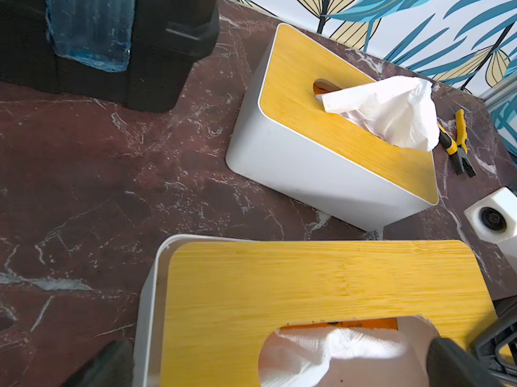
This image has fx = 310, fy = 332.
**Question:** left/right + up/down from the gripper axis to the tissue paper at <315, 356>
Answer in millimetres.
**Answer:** right by 21 millimetres / down by 76 millimetres

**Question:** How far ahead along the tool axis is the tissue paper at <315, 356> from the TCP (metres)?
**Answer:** 0.051 metres

